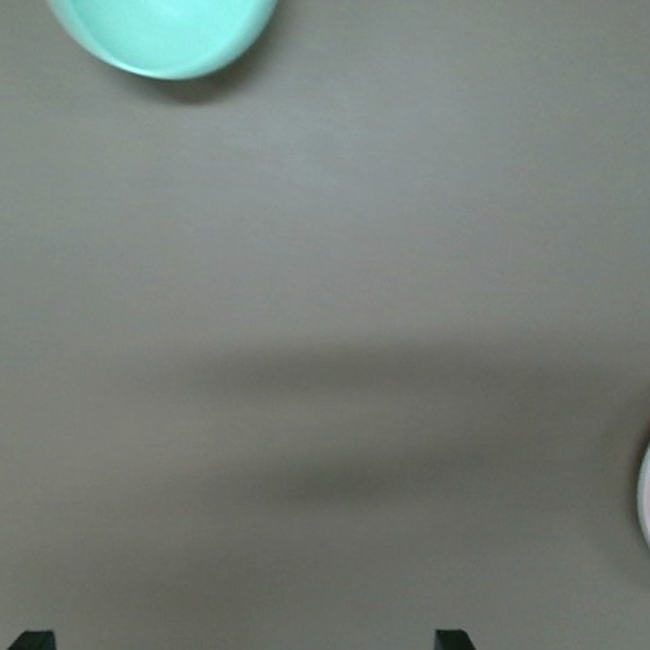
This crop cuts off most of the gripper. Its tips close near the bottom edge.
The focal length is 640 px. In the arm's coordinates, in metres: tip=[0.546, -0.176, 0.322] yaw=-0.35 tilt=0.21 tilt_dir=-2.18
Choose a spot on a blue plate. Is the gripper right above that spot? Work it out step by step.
Blue plate: at (167, 40)
Where the gripper would land: (296, 360)
Offset right in the picture ~ -0.080 m
Offset up in the picture ~ 0.213 m
Picture right, in the arm's axes = (cos(yaw), sin(yaw)) = (cos(-0.35), sin(-0.35)) = (0.939, -0.343)
Picture up, in the arm's axes = (-sin(yaw), cos(yaw)) = (0.343, 0.939)
Move = offset right * picture right + offset up * picture up = -0.080 * (0.939, -0.343) + 0.213 * (0.343, 0.939) = (-0.002, 0.227) m
Goal = tip + move = (0.546, -0.176) + (-0.002, 0.227) = (0.544, 0.051) m
Length of the move = sqrt((-0.002)**2 + 0.227**2) = 0.227 m
Lined up (within 0.02 m)? 0.227 >= 0.02, so no
